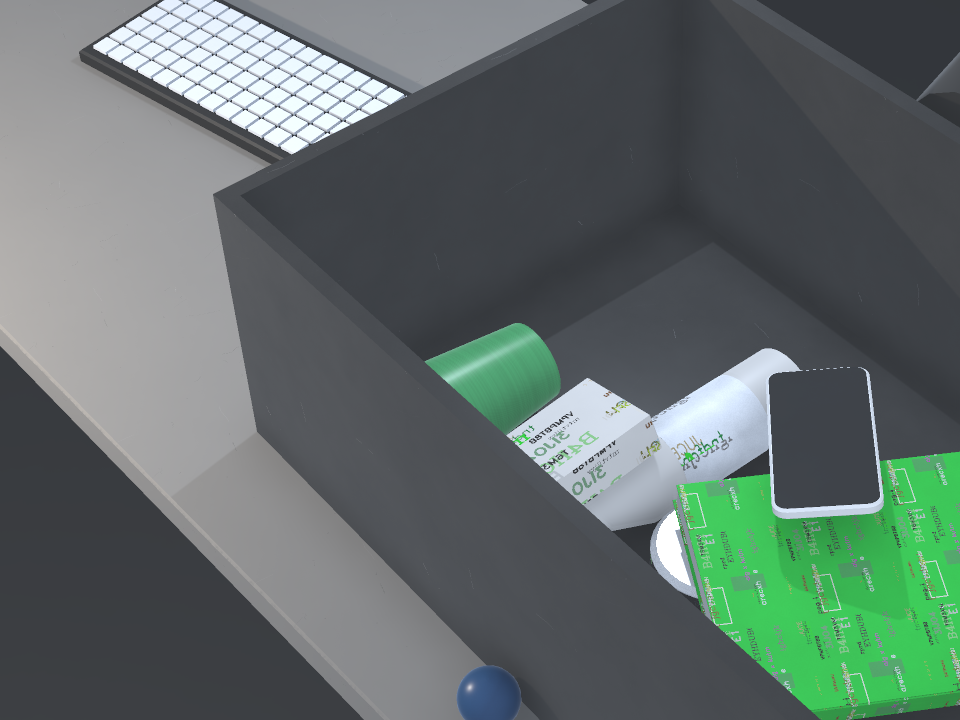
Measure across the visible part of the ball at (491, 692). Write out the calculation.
Physical span ≈ 3.8 cm
Endpoints: (457, 692), (520, 692)
Apparent span = 520 - 457 = 63 px
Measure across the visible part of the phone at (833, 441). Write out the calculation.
Physical span ≈ 6.8 cm
Endpoints: (769, 446), (876, 439)
Apparent span = sqrt((876 - 769)^2 + (446 - 439)^2) = 107 px
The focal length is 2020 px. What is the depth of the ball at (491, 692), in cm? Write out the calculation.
Depth = focal length * physical span / apparent span = 2020 * 3.8 / 63 = 121.8 cm
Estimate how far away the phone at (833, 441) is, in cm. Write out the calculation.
Depth = focal length * physical span / apparent span = 2020 * 6.8 / 107 = 128.4 cm
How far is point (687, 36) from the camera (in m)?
1.467
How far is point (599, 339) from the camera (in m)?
1.482
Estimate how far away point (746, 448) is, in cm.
134.9
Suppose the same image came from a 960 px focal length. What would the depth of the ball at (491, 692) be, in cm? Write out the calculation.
Depth = focal length * physical span / apparent span = 960 * 3.8 / 63 = 57.9 cm
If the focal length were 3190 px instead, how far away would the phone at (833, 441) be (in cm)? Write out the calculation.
Depth = focal length * physical span / apparent span = 3190 * 6.8 / 107 = 202.7 cm
